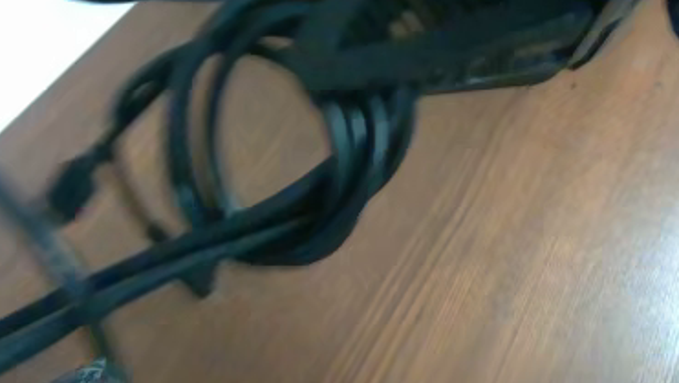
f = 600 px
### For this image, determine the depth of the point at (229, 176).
Approximately 52.4cm.

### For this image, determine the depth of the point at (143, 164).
Approximately 54.5cm.

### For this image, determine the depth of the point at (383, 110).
Approximately 18.0cm.

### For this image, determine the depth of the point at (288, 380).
Approximately 42.3cm.

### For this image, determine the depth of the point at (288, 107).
Approximately 55.8cm.

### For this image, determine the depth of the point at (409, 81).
Approximately 17.2cm.

